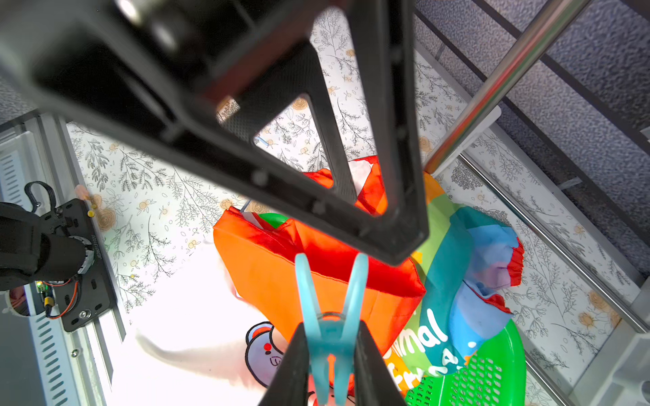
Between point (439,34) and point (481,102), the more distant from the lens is point (439,34).
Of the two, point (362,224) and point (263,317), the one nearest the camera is point (362,224).
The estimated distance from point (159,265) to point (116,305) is 8.1 cm.
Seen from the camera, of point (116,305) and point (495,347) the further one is point (116,305).
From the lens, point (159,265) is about 37.5 cm away.
